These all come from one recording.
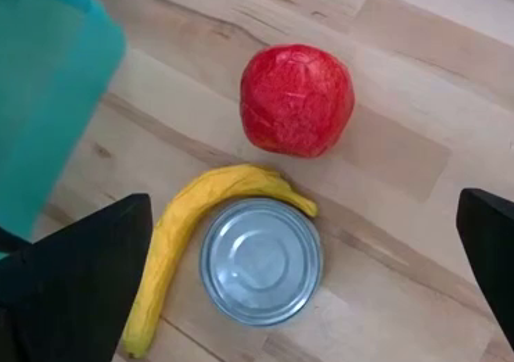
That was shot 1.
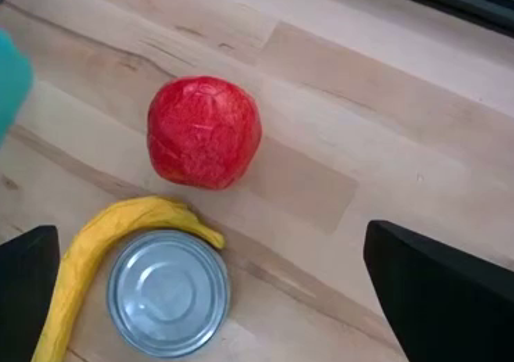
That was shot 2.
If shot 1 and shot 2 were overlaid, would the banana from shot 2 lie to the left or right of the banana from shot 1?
Left
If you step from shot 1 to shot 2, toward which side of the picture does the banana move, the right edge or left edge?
Left edge
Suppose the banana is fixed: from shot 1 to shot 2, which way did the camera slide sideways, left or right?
Right
